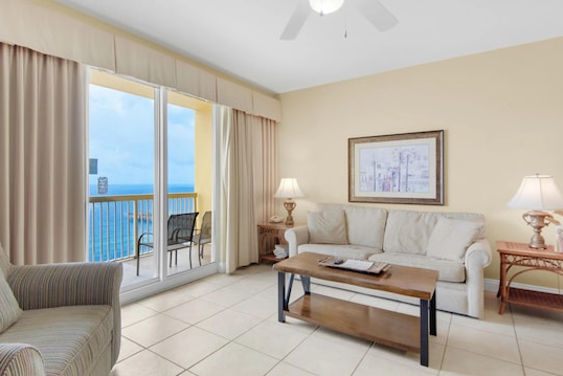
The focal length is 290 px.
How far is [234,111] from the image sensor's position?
3.92 meters

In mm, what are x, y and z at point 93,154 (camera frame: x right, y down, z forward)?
(-1799, -320, 2710)

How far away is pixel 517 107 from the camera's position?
10.4ft

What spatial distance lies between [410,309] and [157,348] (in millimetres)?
2204

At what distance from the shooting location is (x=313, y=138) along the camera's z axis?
440cm

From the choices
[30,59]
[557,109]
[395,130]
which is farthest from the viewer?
[395,130]

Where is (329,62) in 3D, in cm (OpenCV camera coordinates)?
(55, -148, 350)

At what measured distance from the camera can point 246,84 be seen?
416 centimetres

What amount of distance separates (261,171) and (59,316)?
3.14m

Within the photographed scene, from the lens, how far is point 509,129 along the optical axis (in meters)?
3.21

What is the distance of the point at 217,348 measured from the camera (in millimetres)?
2069

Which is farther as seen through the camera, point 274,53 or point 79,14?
point 274,53

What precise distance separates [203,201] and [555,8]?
15.4 feet

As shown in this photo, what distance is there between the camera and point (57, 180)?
2.19m

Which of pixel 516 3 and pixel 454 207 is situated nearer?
pixel 516 3

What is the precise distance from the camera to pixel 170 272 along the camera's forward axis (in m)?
3.52

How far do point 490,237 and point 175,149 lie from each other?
12.1 ft

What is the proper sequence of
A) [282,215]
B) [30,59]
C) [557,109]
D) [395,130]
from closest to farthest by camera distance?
[30,59] < [557,109] < [395,130] < [282,215]

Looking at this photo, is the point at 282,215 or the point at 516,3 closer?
the point at 516,3

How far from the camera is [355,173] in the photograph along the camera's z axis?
4.03 metres

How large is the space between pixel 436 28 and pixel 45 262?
3.83 m

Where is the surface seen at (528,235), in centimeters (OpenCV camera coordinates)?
(250, 48, 313)

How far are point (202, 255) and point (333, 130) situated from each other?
8.58 ft
